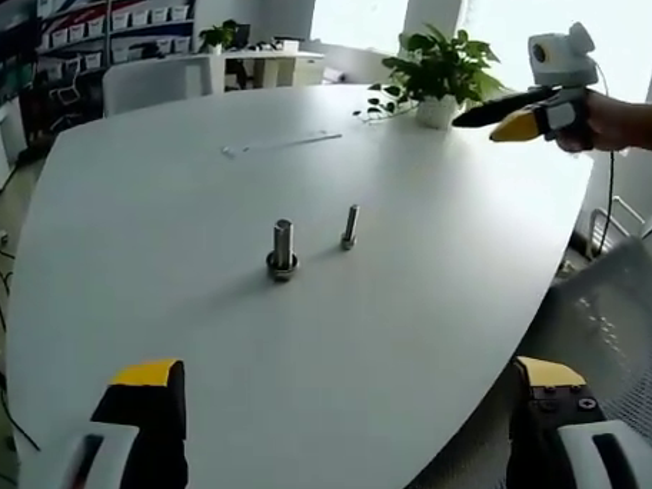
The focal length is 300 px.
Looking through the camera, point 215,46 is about 2670 mm away.
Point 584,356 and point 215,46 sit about 3704 mm from each other.
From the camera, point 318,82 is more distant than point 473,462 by 3181 mm.
